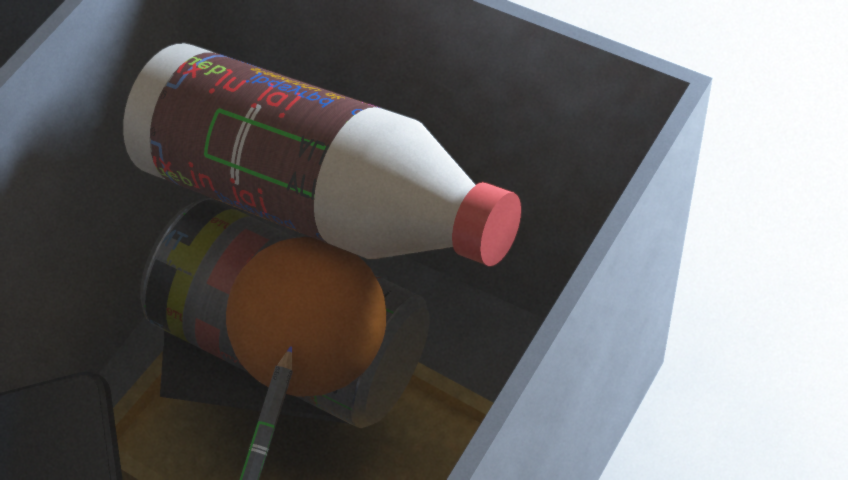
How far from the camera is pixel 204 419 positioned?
2.571 ft

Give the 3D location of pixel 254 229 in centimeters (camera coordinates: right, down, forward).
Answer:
(-7.8, -0.5, 71.3)

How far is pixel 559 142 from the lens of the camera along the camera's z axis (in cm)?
69.5

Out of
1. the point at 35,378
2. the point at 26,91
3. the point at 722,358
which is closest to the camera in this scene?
the point at 26,91

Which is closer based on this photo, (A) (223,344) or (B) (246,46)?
(A) (223,344)

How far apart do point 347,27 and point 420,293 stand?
0.174 metres

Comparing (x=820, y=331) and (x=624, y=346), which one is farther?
(x=820, y=331)

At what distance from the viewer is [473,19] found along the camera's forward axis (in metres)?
0.662

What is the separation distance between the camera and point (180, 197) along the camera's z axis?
80.9 cm

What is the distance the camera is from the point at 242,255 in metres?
0.699

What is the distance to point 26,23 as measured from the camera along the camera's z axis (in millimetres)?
945

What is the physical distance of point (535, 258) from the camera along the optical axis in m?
0.777

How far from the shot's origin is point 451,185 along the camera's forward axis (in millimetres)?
602

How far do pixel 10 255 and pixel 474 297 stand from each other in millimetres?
252

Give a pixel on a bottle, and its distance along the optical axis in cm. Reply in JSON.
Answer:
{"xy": [310, 159], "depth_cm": 61.0}

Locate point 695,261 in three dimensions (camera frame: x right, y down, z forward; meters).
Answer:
(0.147, 0.012, 0.837)

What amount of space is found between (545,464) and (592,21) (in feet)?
1.281

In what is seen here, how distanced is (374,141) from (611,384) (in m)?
0.170
